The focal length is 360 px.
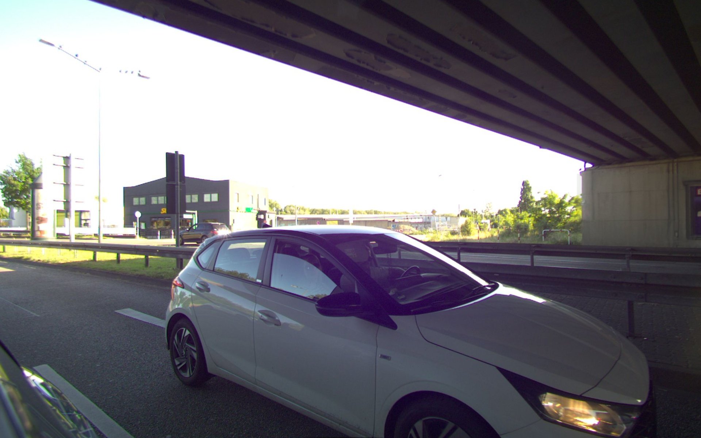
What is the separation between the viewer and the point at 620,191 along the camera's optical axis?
2030 cm

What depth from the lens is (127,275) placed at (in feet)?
33.0

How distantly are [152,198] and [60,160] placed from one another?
3263 centimetres

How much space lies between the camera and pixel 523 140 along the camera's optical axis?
1574cm

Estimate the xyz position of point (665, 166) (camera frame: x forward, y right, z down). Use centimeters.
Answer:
(1910, 1680, -263)

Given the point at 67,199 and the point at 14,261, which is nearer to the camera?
the point at 14,261

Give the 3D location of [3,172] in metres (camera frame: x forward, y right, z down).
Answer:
(42.45, -39.81, -5.12)

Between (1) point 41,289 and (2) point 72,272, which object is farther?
(2) point 72,272

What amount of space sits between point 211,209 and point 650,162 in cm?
4478

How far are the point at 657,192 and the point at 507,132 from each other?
37.4ft

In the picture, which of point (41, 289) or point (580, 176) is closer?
point (41, 289)

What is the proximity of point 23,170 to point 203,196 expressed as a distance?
20.3 m

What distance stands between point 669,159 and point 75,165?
3297cm

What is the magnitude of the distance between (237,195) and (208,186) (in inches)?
155

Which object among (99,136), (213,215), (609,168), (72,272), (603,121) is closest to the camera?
(72,272)

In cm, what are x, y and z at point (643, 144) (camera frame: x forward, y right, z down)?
(1689, 1382, -330)

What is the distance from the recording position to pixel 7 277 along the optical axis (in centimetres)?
1123

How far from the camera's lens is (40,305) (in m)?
7.04

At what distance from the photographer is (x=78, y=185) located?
844 inches

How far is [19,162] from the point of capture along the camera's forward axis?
1696 inches

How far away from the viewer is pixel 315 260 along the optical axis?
4258mm

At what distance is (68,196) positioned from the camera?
68.9 ft

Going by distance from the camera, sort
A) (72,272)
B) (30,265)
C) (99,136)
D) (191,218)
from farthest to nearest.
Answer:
(191,218) > (99,136) > (30,265) > (72,272)
